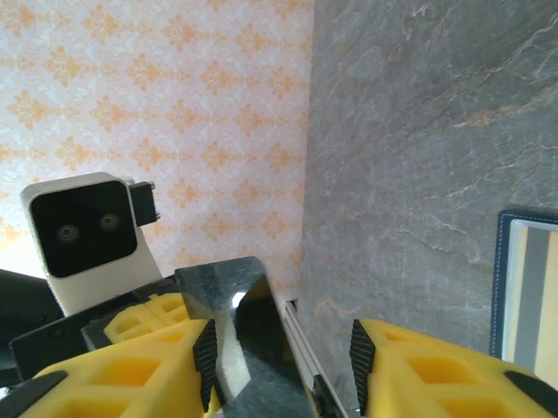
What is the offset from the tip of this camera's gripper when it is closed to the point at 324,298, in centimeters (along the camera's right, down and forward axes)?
(6.7, 11.2, 44.9)

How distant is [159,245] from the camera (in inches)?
25.49

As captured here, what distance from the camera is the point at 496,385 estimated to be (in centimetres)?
5.8

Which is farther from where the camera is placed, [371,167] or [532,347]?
[371,167]

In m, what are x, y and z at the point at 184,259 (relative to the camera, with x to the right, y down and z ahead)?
(-0.192, 0.104, 0.665)

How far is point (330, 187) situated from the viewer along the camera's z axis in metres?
0.511

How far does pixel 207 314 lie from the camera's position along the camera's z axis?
0.098 metres

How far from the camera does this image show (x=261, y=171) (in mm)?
662

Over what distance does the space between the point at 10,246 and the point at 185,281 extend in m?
0.657

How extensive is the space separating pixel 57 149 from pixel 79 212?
0.514 meters

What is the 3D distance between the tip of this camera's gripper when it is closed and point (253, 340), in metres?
0.012

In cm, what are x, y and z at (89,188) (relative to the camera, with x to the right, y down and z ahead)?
(-9.0, -0.8, 15.8)

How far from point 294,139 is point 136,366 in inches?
24.19

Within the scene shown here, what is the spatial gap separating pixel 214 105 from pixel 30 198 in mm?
503

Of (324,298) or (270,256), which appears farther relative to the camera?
(270,256)

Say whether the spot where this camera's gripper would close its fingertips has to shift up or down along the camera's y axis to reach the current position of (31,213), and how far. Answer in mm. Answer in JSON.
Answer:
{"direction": "up", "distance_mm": 32}

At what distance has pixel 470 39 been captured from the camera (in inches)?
9.72

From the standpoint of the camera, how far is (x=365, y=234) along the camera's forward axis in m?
0.408

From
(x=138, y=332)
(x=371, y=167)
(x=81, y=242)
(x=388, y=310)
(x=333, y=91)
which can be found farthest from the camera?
(x=333, y=91)

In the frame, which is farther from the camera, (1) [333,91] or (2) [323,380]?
(2) [323,380]

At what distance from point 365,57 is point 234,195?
359 millimetres

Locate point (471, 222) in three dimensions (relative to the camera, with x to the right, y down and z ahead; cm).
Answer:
(14.0, 1.2, 25.1)

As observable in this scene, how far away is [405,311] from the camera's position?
33.2 cm

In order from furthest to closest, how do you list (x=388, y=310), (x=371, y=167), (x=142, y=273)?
(x=371, y=167), (x=388, y=310), (x=142, y=273)

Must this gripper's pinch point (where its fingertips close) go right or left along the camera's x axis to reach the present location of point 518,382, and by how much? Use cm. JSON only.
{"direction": "right", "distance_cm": 4.1}

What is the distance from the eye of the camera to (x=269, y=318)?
0.079 meters

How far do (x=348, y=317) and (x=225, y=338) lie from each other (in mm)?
399
